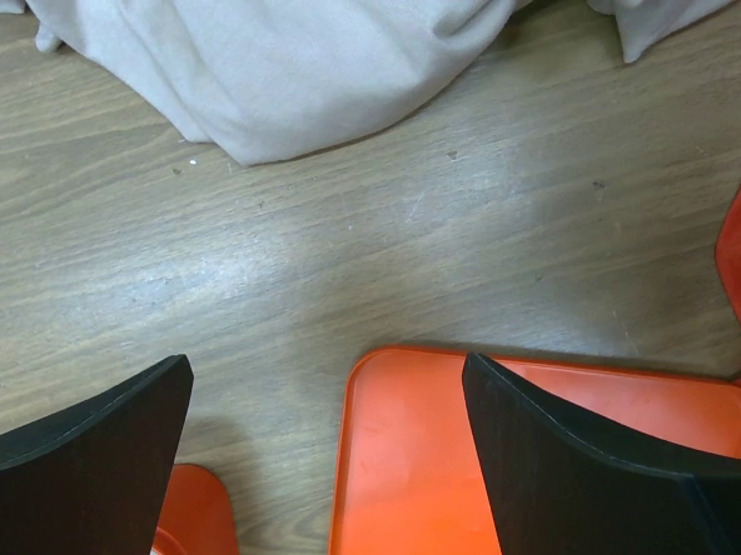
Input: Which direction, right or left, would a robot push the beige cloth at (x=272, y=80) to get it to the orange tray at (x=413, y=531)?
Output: Right
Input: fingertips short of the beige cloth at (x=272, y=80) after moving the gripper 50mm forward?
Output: Yes
